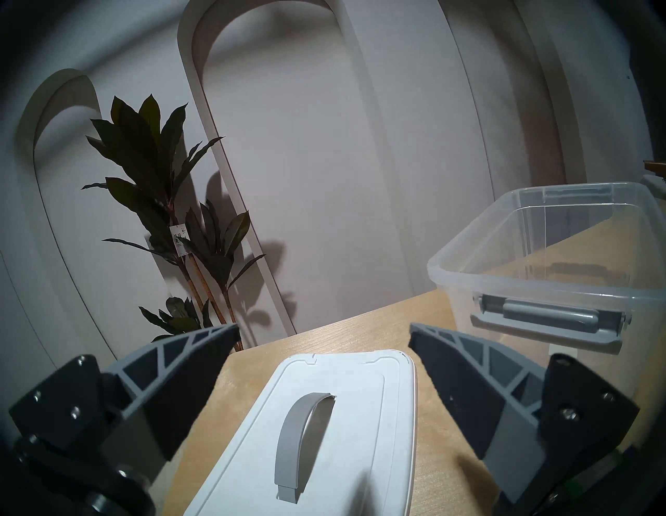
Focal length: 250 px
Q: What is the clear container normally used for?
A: Storing things
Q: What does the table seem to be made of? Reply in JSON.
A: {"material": "wood"}
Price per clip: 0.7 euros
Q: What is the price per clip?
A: 0.7 euros
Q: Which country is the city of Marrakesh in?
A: Morocco
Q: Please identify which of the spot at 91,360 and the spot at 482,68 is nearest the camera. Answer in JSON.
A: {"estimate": "spot at 91,360"}
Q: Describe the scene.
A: A gripper with two dark, ribbed fingers reaches over a light wooden table. A white lid with a grey handle lies between the fingers, and a clear plastic container stands to the right. Behind the table are a leafy plant and a pale wall with arched shapes.
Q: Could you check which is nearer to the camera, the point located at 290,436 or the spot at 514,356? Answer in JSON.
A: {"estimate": "spot at 514,356"}
